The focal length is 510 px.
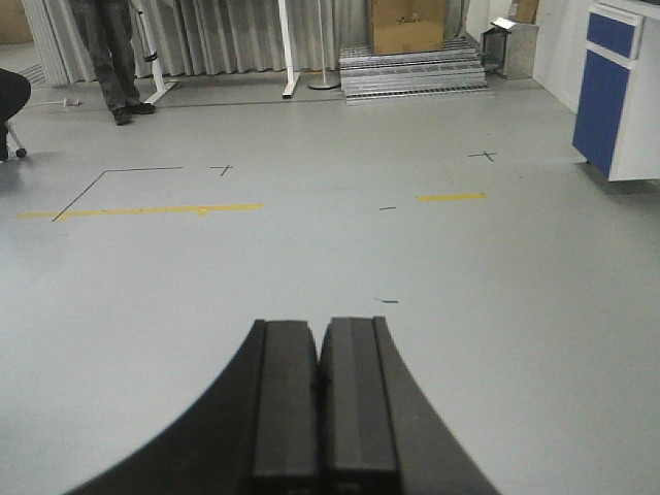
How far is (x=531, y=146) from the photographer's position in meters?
2.500

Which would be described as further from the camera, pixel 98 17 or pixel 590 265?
pixel 98 17

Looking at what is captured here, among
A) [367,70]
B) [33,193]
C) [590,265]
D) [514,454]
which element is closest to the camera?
[514,454]

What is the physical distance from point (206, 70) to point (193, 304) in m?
3.097

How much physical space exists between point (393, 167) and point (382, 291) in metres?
0.960

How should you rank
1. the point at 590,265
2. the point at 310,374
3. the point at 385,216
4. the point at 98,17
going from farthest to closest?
the point at 98,17 → the point at 385,216 → the point at 590,265 → the point at 310,374

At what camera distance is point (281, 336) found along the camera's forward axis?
0.456ft

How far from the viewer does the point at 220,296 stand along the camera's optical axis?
163.0 centimetres

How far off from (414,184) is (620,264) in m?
0.870

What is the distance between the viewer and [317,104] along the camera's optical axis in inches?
133.67

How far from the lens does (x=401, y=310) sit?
4.923ft

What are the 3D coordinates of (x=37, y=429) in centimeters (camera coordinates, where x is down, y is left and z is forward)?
(49.0, 66.9, 122.6)

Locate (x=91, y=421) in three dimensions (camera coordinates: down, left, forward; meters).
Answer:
(0.474, 0.546, 1.237)

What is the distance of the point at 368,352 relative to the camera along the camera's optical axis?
14.4 cm

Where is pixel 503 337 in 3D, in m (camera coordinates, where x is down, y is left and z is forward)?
(0.304, -0.497, 1.374)

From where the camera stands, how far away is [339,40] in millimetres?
4178

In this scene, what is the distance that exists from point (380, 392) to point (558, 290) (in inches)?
62.18

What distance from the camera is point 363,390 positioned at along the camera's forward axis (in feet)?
0.400

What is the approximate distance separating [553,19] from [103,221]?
9.256 feet

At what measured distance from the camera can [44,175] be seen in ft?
8.703

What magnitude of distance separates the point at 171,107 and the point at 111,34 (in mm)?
585

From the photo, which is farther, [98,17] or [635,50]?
[98,17]

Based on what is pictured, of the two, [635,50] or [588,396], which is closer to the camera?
[588,396]
